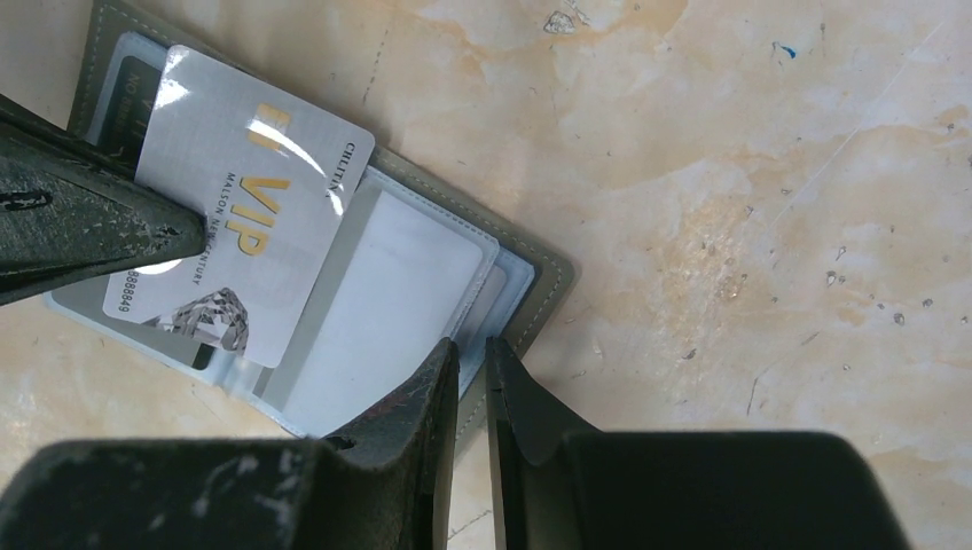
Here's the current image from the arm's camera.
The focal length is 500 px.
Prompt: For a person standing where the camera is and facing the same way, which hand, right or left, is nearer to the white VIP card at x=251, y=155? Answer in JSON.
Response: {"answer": "left"}

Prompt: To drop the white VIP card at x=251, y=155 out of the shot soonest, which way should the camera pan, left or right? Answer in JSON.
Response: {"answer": "right"}

